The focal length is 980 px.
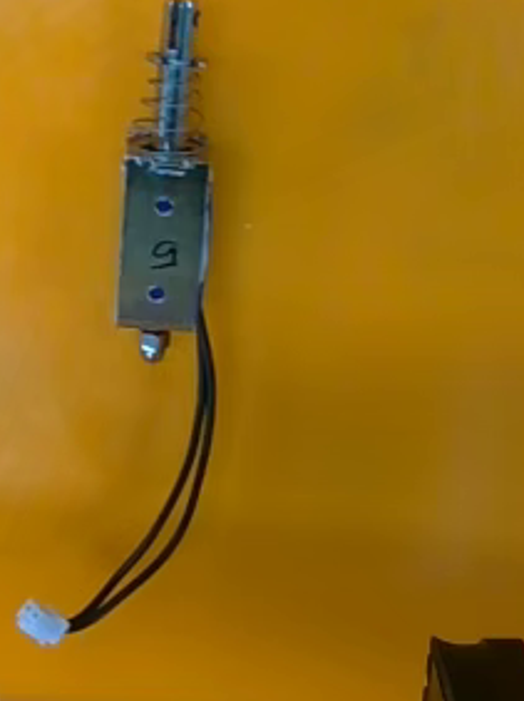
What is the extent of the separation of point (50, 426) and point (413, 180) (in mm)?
81

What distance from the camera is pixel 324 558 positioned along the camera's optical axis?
206 millimetres

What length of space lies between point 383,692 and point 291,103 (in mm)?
133

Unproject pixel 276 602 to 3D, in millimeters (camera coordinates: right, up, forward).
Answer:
(3, -51, 211)

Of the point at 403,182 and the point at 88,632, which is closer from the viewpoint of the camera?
the point at 403,182

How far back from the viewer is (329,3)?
0.502 ft

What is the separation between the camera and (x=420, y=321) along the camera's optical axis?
18.2cm

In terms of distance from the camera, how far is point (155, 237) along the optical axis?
6.05 inches

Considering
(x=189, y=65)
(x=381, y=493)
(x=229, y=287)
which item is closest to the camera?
(x=189, y=65)

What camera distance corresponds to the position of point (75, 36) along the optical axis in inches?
5.97

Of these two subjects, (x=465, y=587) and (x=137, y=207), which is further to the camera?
(x=465, y=587)

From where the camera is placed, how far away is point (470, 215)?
0.567 ft

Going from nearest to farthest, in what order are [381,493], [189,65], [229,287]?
[189,65] < [229,287] < [381,493]

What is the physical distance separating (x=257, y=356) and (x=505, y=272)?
4.8cm

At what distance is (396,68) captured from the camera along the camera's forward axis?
15.9 centimetres

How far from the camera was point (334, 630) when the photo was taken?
0.21 meters

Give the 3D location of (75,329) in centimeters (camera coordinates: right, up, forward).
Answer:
(-3.4, 0.4, 17.7)

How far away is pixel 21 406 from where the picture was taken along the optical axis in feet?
0.60

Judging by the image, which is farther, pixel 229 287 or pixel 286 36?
pixel 229 287

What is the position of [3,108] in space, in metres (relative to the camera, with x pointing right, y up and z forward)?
(-0.043, 0.040, 0.156)

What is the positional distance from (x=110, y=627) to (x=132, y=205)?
0.326ft

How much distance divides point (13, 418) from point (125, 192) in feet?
0.18

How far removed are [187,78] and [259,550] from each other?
0.10 m
